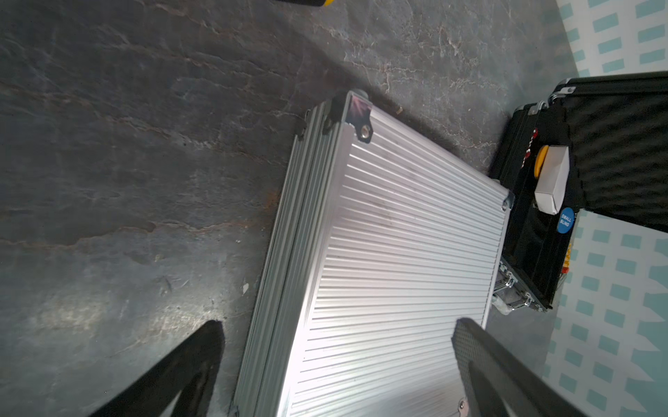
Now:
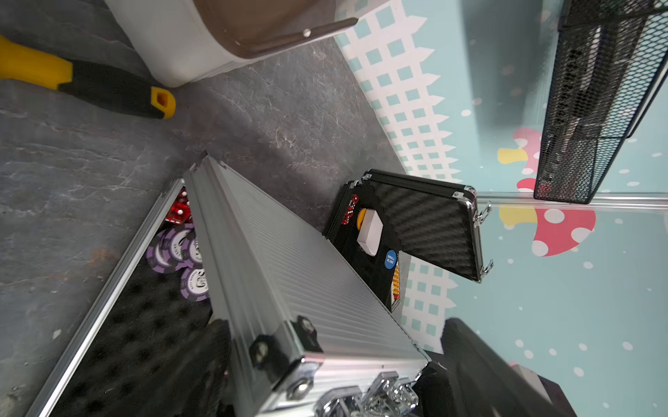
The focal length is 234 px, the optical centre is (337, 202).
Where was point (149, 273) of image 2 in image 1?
moved
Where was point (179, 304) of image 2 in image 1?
moved
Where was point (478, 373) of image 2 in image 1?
on the gripper
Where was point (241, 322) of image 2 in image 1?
moved
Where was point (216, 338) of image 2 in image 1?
on the gripper
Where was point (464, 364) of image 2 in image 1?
on the gripper
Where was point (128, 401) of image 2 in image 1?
on the gripper
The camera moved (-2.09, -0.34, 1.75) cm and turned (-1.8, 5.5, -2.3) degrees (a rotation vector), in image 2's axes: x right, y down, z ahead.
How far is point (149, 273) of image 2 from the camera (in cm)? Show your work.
In image 1: it moved, so can't triangulate
Depth ≈ 20.2 cm
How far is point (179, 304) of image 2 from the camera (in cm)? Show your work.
In image 1: it moved, so can't triangulate
Depth ≈ 21.7 cm
